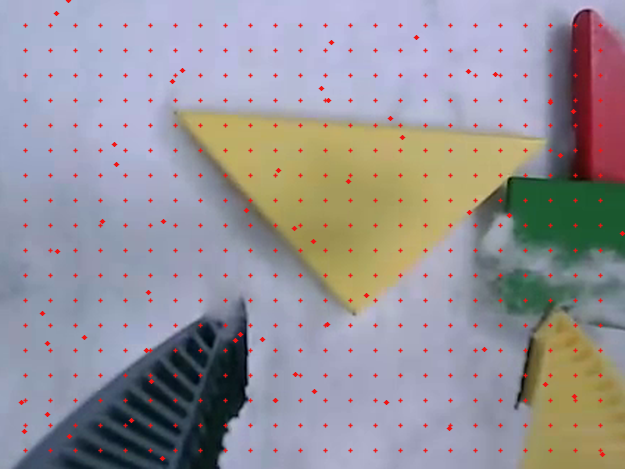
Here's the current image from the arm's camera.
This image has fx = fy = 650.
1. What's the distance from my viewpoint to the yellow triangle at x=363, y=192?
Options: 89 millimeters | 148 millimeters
148 millimeters
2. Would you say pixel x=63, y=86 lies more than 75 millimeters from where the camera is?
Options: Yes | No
Yes
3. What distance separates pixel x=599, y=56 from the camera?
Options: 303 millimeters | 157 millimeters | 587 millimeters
157 millimeters
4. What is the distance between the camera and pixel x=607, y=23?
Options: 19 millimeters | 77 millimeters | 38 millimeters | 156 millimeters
156 millimeters
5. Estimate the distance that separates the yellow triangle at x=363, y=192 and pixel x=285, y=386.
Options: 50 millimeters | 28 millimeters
50 millimeters
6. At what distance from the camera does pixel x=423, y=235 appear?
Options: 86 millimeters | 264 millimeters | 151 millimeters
151 millimeters
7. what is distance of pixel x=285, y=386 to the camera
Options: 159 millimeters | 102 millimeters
159 millimeters
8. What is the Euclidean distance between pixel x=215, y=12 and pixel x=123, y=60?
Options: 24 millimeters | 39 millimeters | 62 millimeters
24 millimeters
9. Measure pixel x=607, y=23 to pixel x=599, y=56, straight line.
8 millimeters
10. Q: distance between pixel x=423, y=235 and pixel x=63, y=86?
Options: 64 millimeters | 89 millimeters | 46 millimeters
89 millimeters
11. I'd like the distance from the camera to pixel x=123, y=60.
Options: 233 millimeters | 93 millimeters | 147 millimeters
147 millimeters
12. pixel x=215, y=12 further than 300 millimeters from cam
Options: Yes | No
No
